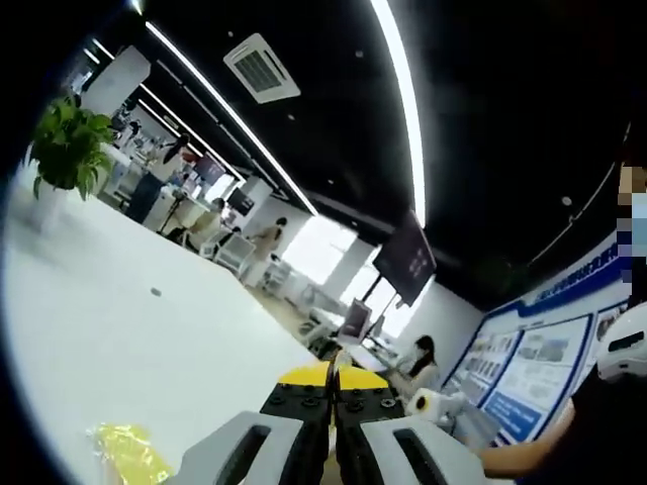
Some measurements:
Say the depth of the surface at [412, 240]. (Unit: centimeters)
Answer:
roughly 106.5 cm
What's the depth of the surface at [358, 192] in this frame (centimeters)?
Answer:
roughly 376.4 cm
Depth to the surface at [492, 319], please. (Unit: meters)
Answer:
roughly 3.132 m
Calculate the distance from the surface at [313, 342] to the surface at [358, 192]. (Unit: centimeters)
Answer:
roughly 271.0 cm
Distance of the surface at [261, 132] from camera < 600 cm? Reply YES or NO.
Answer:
YES
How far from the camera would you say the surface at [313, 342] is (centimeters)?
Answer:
roughly 236.7 cm
